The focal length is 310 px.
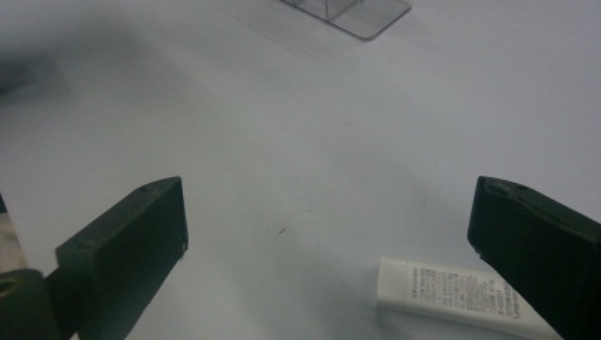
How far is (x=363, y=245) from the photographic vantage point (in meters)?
0.157

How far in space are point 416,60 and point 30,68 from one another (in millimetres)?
344

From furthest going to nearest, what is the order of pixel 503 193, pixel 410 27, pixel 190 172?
1. pixel 410 27
2. pixel 190 172
3. pixel 503 193

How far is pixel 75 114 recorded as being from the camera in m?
0.244

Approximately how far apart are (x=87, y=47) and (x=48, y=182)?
152mm

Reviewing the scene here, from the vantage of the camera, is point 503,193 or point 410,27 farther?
point 410,27

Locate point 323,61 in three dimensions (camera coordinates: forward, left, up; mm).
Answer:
(233, -18, 82)

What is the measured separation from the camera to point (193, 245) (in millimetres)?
170

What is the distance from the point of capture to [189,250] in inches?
6.66

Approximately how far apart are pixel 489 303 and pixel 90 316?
12.9cm

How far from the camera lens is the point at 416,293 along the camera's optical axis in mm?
123

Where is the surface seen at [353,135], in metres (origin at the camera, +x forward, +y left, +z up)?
(0.194, -0.034, 0.021)

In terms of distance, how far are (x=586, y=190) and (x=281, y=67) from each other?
0.200m

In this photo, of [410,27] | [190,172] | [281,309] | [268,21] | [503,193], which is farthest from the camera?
[268,21]

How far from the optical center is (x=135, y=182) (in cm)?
20.0

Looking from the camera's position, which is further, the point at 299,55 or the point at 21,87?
the point at 21,87

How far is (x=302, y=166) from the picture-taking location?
7.38 inches

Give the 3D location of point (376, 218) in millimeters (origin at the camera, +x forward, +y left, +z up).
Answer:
(164, -41, -26)

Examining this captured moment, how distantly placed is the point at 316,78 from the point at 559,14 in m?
0.182

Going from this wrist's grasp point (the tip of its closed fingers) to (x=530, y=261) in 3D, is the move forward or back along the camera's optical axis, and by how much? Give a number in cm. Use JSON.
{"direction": "back", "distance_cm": 4.3}

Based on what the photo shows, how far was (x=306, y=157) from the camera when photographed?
0.190 m

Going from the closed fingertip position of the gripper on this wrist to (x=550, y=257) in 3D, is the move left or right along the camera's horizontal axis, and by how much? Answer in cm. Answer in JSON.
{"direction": "right", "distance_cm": 4.4}

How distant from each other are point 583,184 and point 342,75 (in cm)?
15.2

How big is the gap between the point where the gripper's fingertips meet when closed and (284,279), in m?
0.066

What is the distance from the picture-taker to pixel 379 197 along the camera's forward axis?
17.0 centimetres

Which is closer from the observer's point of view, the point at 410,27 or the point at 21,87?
the point at 410,27

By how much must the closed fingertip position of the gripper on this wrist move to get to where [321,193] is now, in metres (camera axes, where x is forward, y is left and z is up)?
(0.064, -0.003, -0.007)
